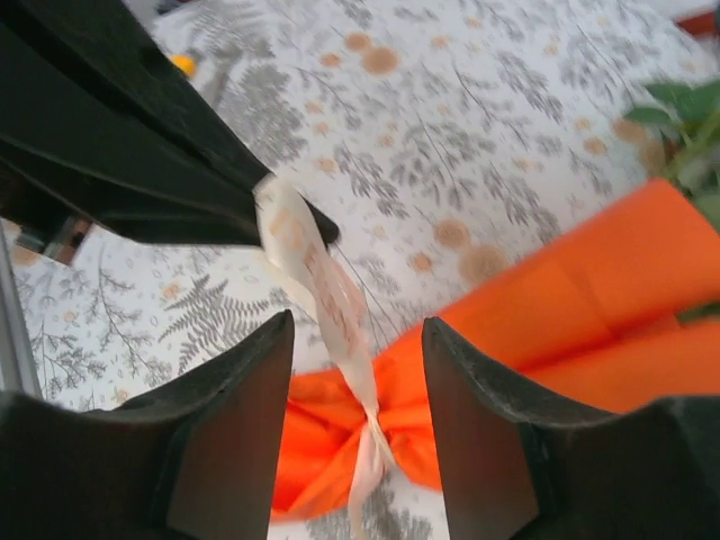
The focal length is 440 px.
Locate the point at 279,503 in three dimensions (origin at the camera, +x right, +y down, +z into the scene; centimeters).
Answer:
(-5.1, 14.6, 27.3)

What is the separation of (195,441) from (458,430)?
56 mm

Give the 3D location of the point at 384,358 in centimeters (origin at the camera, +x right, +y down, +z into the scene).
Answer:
(1.5, 6.0, 29.7)

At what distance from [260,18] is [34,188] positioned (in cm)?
47.5

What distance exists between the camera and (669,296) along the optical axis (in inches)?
10.02

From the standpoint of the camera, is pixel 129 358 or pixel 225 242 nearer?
pixel 225 242

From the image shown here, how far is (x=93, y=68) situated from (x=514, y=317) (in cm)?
22.9

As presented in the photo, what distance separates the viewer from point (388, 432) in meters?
0.288

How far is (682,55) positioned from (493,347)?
0.396m

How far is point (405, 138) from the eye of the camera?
43.6 centimetres

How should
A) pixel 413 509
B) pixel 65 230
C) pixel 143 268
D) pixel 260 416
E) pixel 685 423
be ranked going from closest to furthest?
pixel 685 423, pixel 260 416, pixel 65 230, pixel 413 509, pixel 143 268

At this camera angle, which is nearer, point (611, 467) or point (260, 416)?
point (611, 467)

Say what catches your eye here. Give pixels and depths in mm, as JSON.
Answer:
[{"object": "paper", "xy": [585, 282], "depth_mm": 269}]

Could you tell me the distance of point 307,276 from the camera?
0.153 metres

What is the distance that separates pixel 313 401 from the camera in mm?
281

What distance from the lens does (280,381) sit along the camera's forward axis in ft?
0.415

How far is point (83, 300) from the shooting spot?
0.404m

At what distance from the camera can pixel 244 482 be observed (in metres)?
0.090
